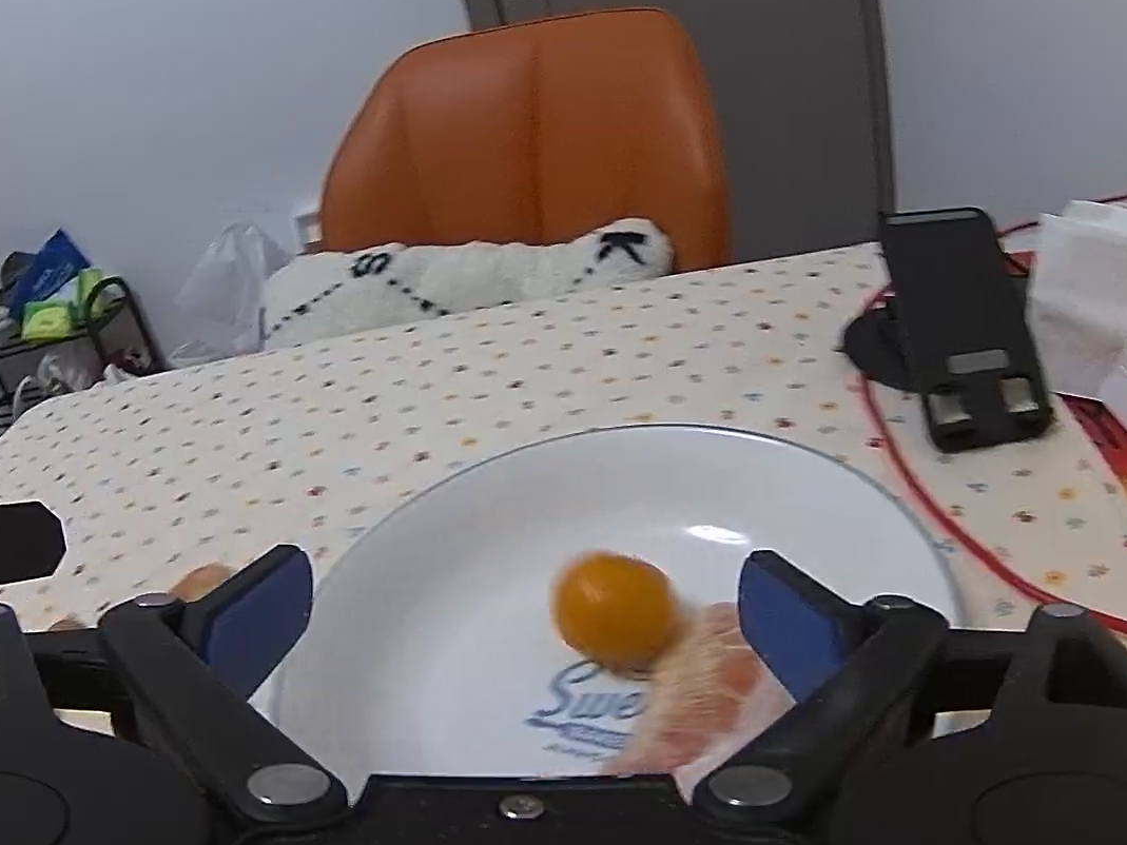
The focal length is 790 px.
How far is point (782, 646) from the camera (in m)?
0.111
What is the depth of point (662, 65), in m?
0.684
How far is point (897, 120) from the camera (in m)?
1.524
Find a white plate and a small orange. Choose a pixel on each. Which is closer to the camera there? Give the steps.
White plate: pixel (431, 661), depth ≈ 26.0 cm
Small orange: pixel (613, 604), depth ≈ 22.9 cm
Depths: 22.9 < 26.0
Closer: small orange
